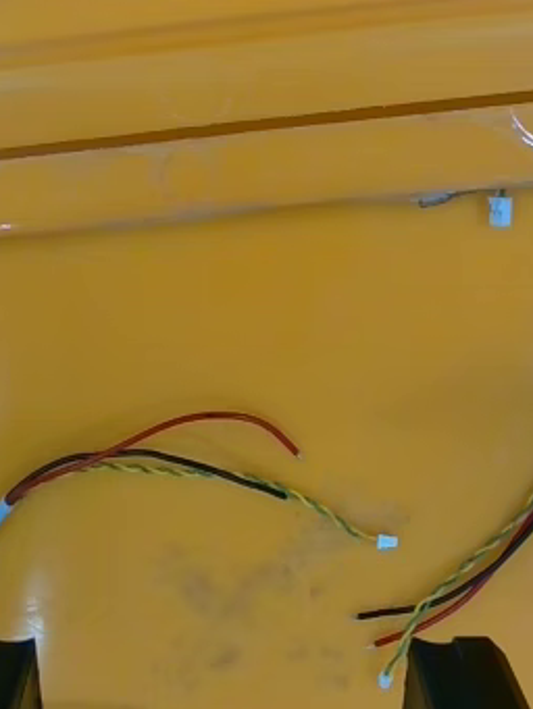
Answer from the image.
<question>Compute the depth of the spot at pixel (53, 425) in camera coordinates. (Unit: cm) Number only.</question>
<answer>24.5</answer>
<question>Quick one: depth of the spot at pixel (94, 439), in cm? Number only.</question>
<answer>24.7</answer>
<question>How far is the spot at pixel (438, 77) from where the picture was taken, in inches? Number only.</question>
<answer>5.9</answer>
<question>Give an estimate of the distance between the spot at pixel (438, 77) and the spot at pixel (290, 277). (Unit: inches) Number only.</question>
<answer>3.5</answer>
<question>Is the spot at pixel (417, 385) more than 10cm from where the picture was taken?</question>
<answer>yes</answer>
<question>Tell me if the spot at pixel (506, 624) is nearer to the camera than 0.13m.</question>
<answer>no</answer>
